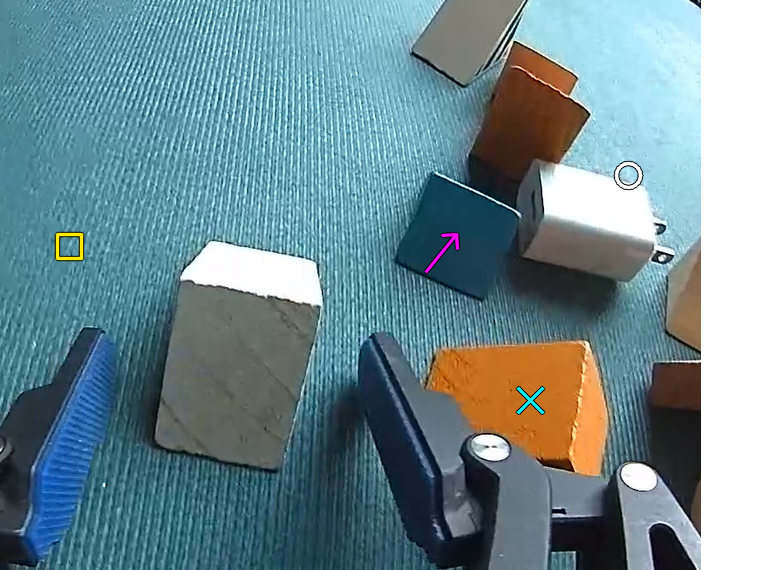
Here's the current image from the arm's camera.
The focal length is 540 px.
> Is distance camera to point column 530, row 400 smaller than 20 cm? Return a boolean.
true
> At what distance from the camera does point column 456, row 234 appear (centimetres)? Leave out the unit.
14.8
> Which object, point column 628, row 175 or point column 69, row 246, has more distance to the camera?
point column 628, row 175
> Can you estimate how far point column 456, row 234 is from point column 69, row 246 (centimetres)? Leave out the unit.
10.7
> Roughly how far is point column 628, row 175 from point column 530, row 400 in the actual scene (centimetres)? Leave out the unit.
13.2
